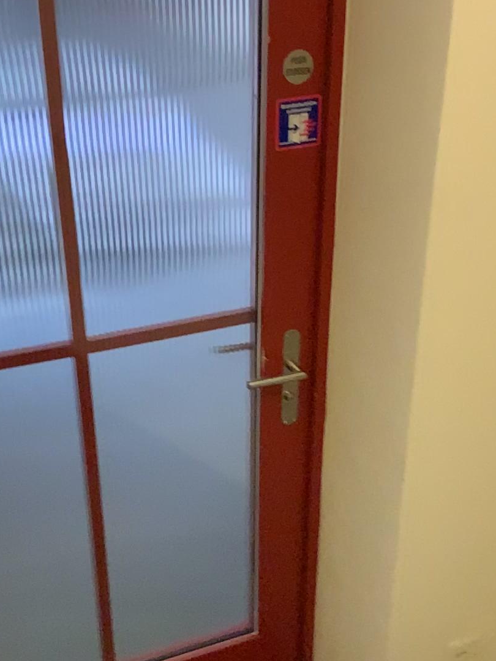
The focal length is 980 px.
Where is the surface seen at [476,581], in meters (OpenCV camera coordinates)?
(0.50, 0.55, 2.11)

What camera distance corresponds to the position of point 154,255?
329cm

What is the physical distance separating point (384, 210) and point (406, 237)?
70mm

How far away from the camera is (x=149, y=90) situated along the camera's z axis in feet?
9.74

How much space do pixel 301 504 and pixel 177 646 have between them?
0.51 m

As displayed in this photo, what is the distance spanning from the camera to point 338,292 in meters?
1.90

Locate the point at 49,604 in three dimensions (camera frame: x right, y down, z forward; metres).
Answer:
(-0.59, 0.81, 2.84)

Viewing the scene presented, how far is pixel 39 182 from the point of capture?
11.8ft

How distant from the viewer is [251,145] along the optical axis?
229 cm

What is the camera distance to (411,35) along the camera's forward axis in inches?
63.4

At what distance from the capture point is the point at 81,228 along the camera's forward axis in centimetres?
335

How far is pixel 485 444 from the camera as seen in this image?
1931 millimetres

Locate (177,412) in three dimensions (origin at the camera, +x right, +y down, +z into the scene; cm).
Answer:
(-25, 29, 341)

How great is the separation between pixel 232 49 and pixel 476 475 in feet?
4.62

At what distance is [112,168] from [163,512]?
44.9 inches

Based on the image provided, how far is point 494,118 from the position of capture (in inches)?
62.7
